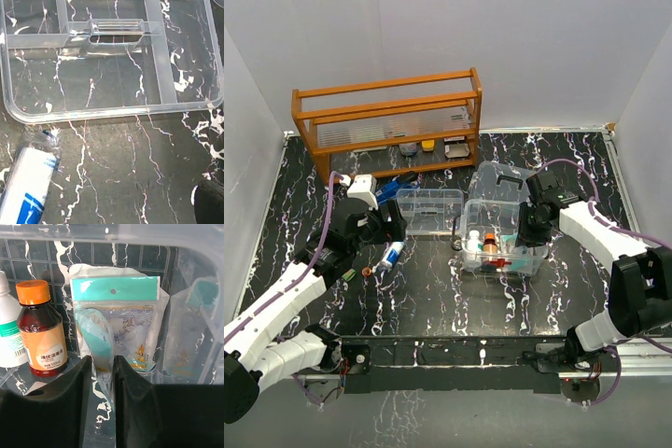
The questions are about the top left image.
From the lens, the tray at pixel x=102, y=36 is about 34.7 centimetres away.
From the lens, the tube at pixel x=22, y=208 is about 26.3 centimetres away.
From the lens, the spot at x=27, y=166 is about 27.5 centimetres away.
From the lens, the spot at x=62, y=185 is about 30.7 centimetres away.
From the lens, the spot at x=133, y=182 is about 32.8 centimetres away.
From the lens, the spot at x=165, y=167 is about 34.2 centimetres away.
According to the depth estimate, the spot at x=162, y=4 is 38.1 centimetres from the camera.
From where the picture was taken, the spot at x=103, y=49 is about 34.7 centimetres away.
